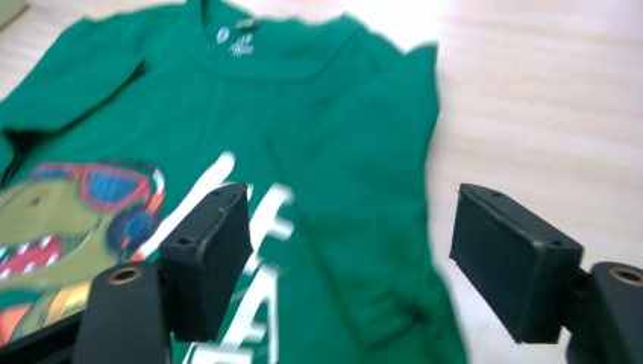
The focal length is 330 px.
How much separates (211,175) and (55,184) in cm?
9.8

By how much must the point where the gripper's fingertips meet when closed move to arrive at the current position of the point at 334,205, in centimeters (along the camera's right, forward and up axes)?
(-0.2, 6.1, -0.5)

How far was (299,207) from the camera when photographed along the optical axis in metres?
0.175

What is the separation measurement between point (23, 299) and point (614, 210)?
0.302 meters

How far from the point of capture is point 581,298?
0.200 ft

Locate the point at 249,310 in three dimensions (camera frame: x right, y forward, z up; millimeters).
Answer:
(-33, 153, -60)

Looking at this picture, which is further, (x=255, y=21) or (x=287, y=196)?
(x=255, y=21)

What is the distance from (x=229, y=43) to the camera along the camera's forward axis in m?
0.253

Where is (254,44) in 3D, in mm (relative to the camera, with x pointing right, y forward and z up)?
(-51, 249, 105)

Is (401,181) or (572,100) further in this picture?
(572,100)

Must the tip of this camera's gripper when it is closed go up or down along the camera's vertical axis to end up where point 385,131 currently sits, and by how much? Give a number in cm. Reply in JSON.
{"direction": "up", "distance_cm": 3.6}

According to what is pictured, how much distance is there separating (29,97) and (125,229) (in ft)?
0.468

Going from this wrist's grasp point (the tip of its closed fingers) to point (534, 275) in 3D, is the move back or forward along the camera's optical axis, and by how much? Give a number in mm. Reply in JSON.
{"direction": "back", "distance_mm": 47}

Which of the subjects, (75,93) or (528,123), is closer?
(528,123)

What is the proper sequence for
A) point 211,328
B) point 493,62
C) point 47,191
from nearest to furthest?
point 211,328 < point 47,191 < point 493,62

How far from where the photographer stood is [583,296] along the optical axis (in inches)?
2.40

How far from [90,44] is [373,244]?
0.892ft

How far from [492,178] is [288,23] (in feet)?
0.618

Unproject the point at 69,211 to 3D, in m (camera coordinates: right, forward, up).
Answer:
(-0.145, 0.188, -0.017)

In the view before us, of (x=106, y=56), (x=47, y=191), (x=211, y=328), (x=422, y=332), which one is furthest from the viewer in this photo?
(x=106, y=56)

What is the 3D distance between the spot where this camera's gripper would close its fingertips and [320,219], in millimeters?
60

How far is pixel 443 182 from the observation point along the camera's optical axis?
0.594 ft

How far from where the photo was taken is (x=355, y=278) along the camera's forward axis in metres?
0.154

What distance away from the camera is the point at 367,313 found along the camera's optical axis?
14.6 cm

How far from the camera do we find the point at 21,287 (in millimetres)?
167

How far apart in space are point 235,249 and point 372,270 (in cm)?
8.9

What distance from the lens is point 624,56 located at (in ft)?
0.723
